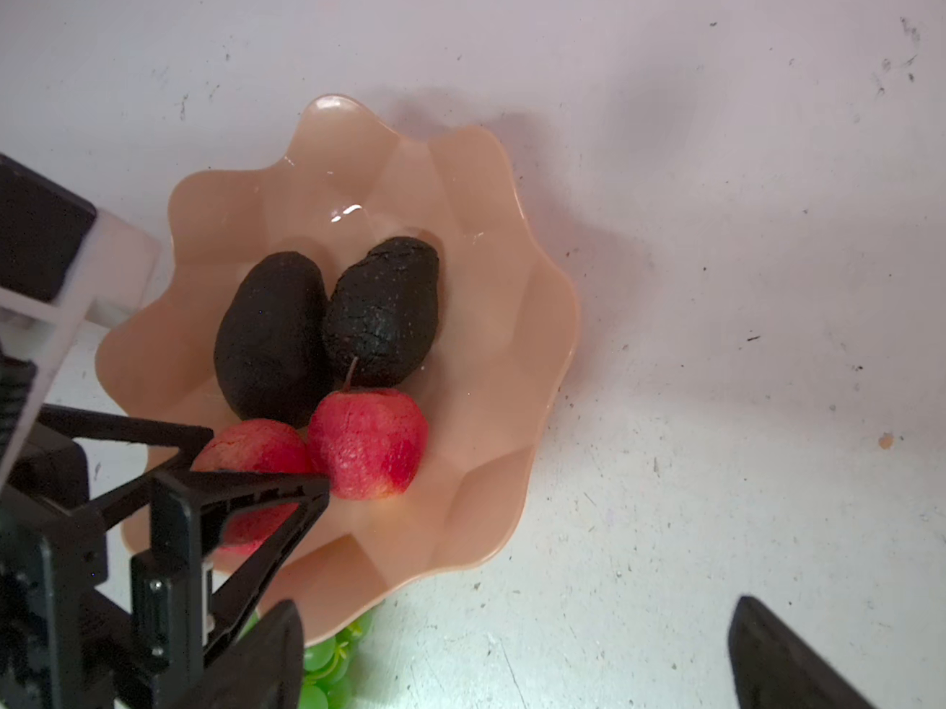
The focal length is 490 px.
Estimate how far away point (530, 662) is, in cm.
24.8
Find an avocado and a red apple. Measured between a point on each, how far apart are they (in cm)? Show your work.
Avocado: pixel (384, 306), depth ~ 25.8 cm
Red apple: pixel (370, 430), depth ~ 24.2 cm
Gap in the image plane ~ 5.9 cm
Depth gap = 25.8 - 24.2 = 1.6 cm
Distance = sqrt(gap in the image plane**2 + depth gap**2) = sqrt(5.9**2 + 1.6**2) = 6.1 cm
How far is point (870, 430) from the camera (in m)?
0.243
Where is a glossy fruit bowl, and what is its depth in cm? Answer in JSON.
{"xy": [360, 186], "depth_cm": 29.9}
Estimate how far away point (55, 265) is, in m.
0.146
